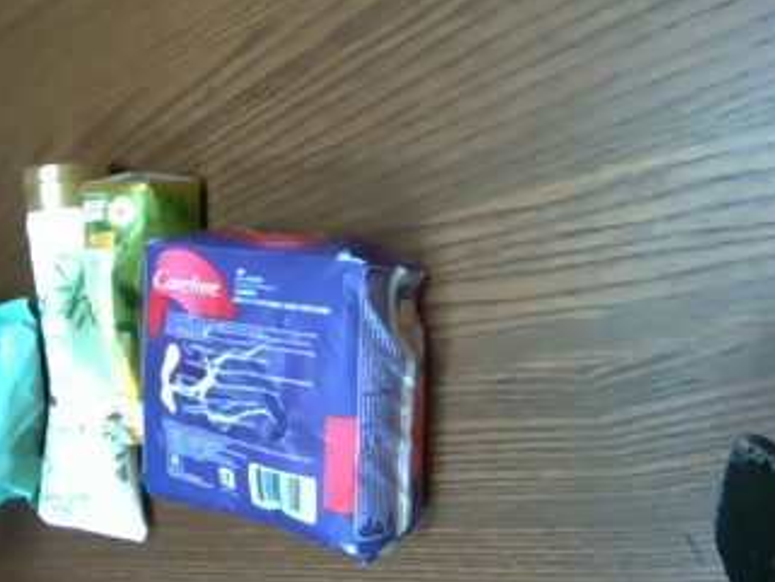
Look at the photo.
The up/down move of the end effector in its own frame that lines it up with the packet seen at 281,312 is 11 centimetres down.
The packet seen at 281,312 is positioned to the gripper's left.
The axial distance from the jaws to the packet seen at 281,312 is 20 centimetres.
